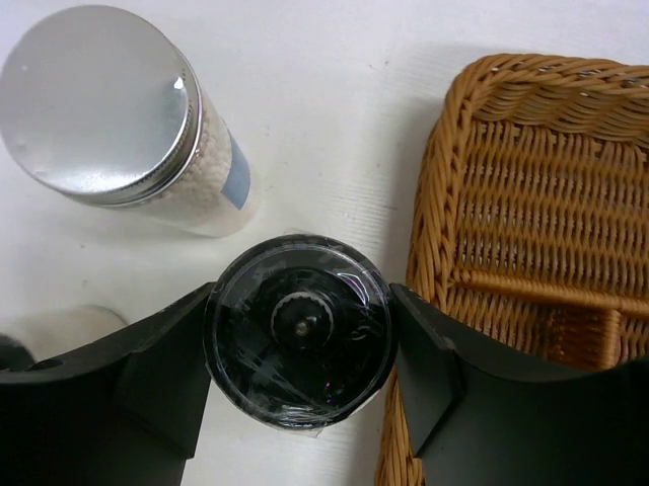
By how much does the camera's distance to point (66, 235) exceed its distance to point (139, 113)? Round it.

14 cm.

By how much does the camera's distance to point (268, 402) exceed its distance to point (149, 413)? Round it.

3 cm.

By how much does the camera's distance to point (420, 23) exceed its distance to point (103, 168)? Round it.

16 cm.

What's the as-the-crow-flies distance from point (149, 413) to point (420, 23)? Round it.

29 cm.

